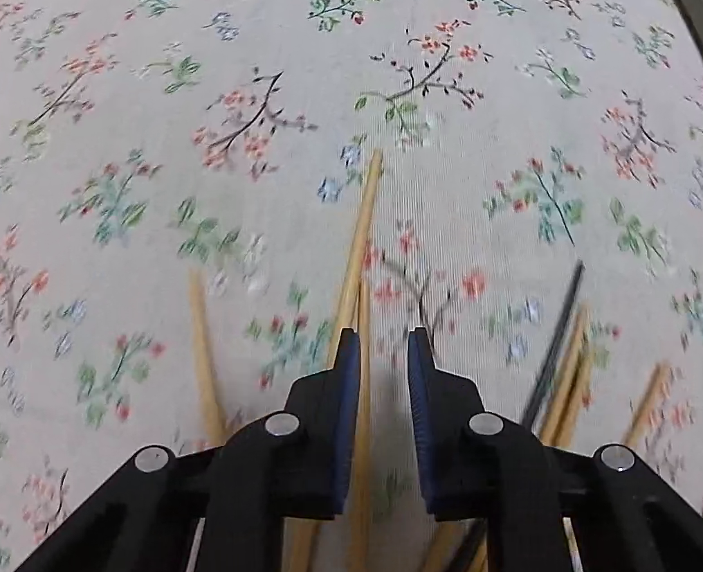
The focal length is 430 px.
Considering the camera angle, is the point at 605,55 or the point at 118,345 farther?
the point at 605,55

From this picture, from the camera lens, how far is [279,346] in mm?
166

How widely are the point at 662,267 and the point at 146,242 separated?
24.4cm

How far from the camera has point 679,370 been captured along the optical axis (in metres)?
0.163

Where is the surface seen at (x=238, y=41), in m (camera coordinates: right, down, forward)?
(-0.060, -0.121, 0.185)

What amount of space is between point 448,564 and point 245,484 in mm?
130

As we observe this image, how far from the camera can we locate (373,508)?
156mm

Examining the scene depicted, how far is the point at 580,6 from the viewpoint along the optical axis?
7.60 inches

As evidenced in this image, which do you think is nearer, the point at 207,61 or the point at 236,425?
the point at 236,425

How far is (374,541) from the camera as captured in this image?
6.02 inches

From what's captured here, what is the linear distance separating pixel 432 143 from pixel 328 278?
2.96 inches

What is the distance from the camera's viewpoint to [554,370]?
16.4 cm

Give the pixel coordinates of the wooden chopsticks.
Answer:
(358, 237)

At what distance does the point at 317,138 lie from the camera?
178mm

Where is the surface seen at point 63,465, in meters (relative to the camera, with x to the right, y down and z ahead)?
(-0.136, 0.088, 0.155)

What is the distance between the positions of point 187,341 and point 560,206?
0.172 metres

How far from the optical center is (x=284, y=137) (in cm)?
17.8
